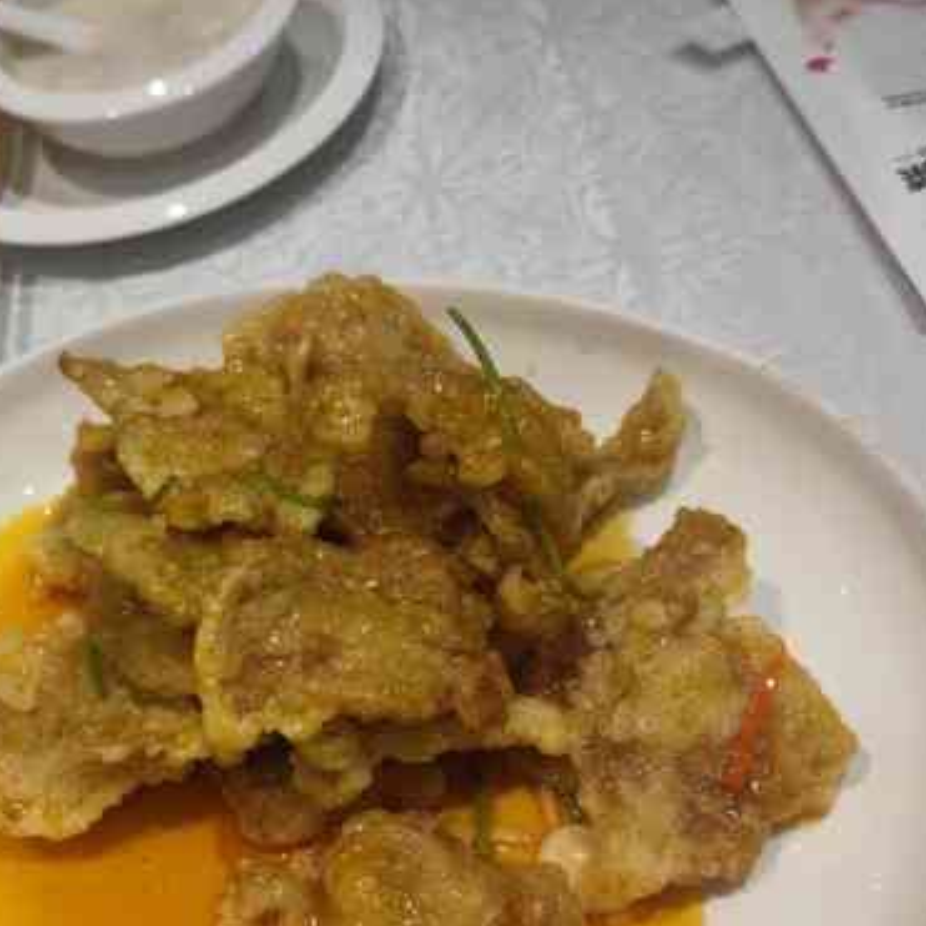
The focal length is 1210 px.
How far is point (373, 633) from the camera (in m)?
0.267
